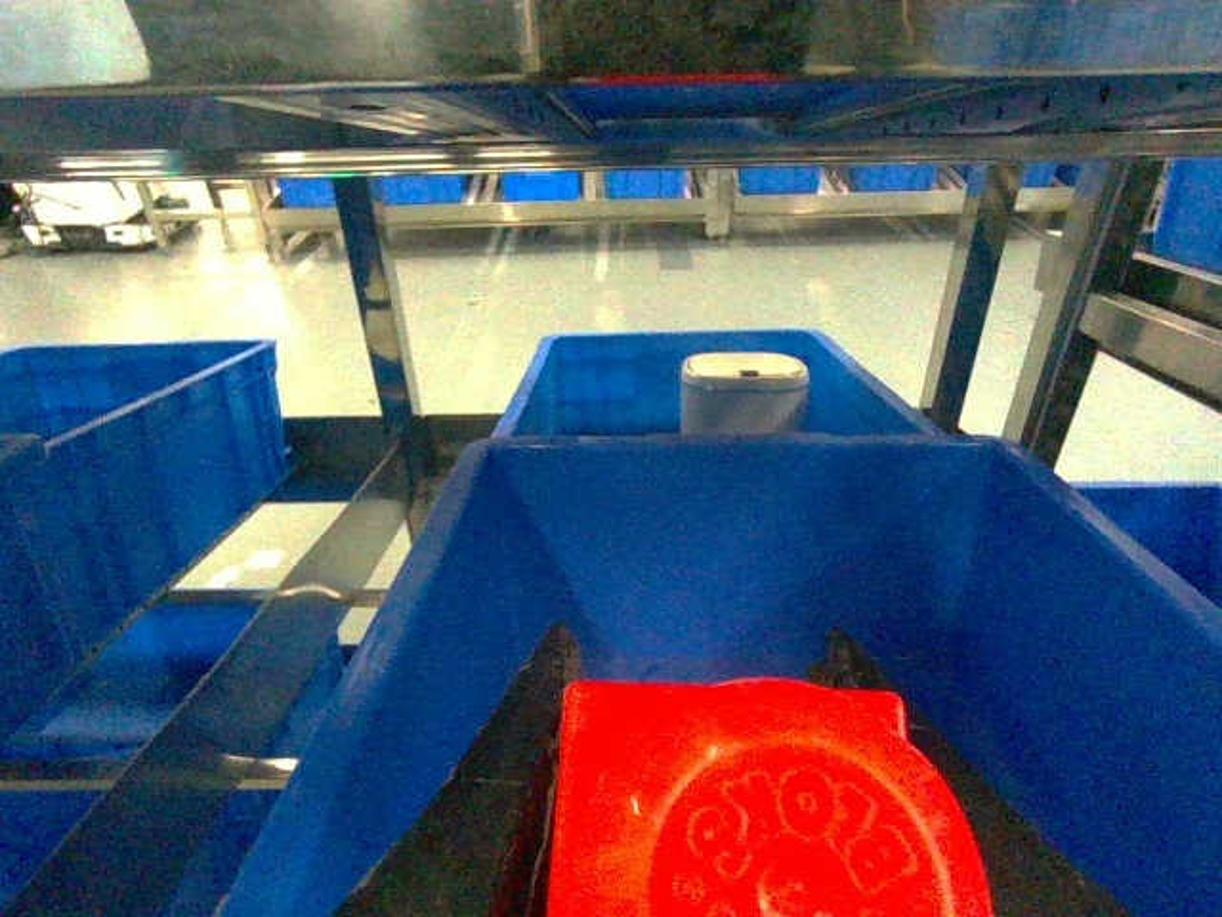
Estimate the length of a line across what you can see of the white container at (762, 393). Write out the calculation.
Physical size ≈ 13.3 cm
Opposite edges: (680, 393), (808, 393)
Size in the image = 808 - 680 = 128 px
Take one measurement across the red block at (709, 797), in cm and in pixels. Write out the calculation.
Physical size ≈ 3.3 cm
Opposite edges: (554, 797), (955, 797)
Size in the image = 955 - 554 = 401 px
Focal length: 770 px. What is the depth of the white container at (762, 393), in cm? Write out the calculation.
Depth = focal length · physical size / size in the image = 770 · 13.3 / 128 = 80.0 cm
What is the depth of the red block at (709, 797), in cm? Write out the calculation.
Depth = focal length · physical size / size in the image = 770 · 3.3 / 401 = 6.3 cm
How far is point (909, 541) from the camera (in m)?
0.519
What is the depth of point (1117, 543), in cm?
37.2
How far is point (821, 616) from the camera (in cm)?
54.2
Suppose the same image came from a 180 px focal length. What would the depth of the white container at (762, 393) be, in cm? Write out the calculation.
Depth = focal length · physical size / size in the image = 180 · 13.3 / 128 = 18.7 cm
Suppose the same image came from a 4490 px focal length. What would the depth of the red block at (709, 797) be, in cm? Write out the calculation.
Depth = focal length · physical size / size in the image = 4490 · 3.3 / 401 = 37.0 cm
